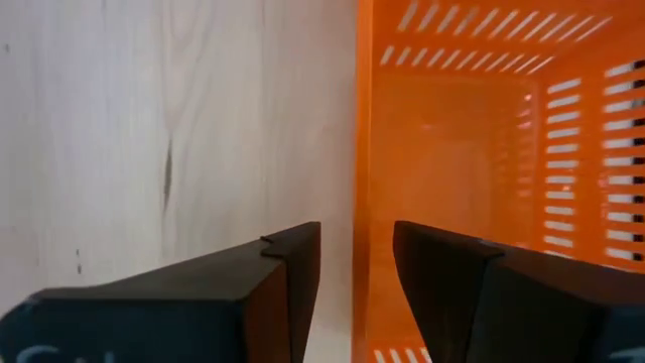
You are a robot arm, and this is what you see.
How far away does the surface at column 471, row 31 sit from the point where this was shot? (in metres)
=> Approx. 0.14 m
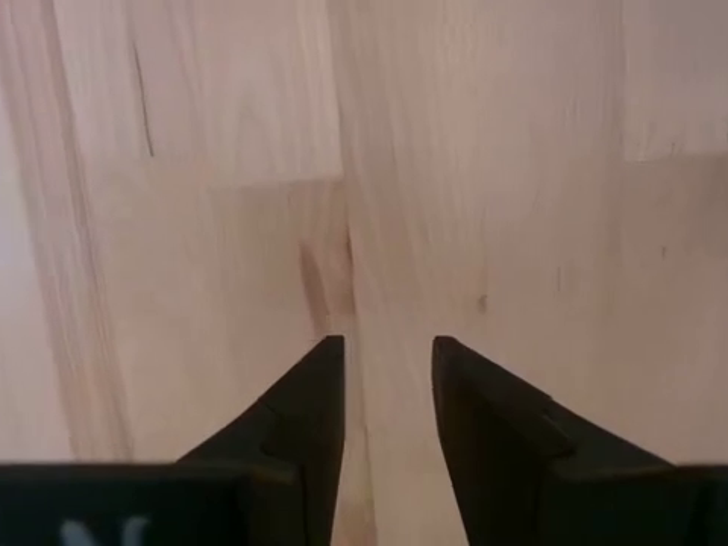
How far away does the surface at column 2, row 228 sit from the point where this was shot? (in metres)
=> Approx. 0.18 m
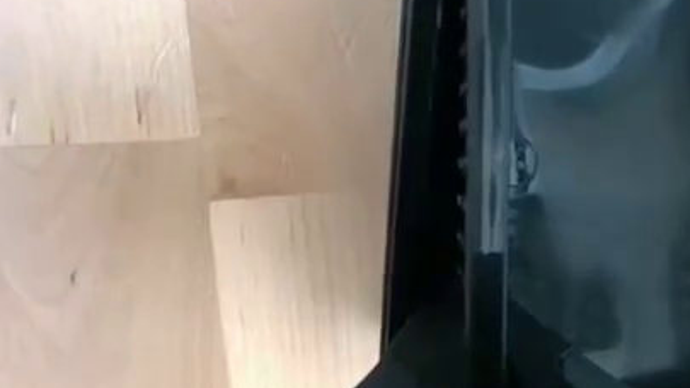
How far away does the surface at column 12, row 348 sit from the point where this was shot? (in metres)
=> Approx. 0.14 m
